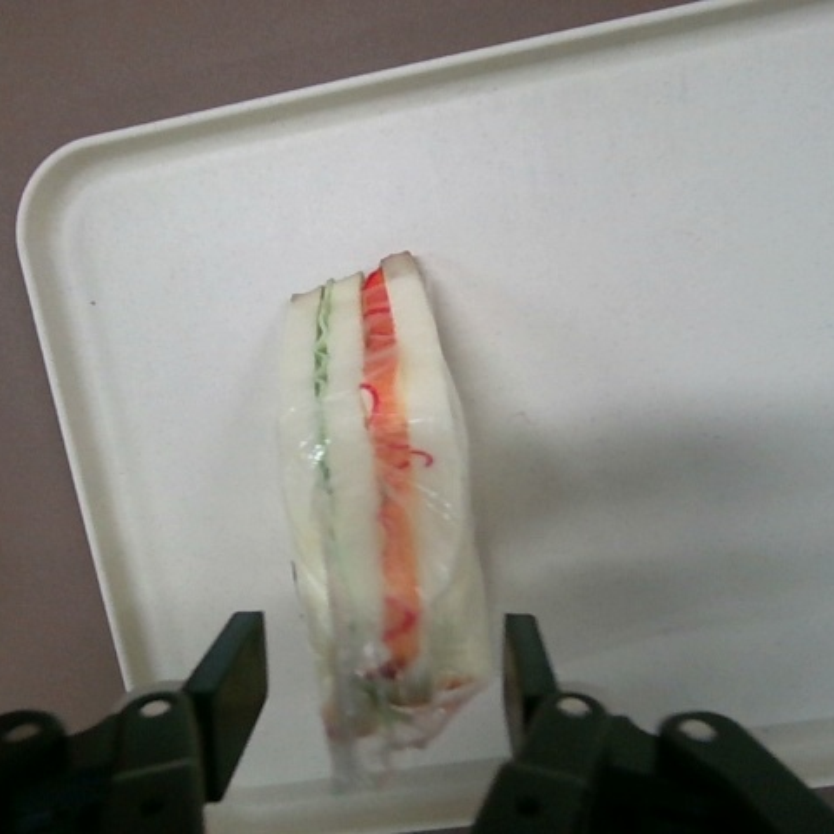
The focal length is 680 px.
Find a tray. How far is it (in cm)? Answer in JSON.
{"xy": [688, 225], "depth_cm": 22.6}
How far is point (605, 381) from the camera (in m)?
0.235
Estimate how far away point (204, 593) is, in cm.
25.6
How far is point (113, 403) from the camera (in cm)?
24.8
